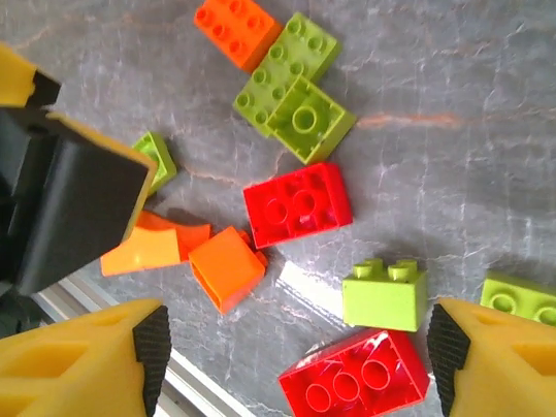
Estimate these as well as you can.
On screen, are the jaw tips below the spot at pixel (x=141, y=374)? No.
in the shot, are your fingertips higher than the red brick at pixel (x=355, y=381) Yes.
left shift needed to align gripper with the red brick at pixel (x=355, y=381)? no
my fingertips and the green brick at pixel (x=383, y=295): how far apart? 8cm, roughly.
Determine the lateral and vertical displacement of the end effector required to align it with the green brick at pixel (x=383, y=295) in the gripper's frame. Move 4cm right and 5cm down.
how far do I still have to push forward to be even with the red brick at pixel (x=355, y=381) 5cm.
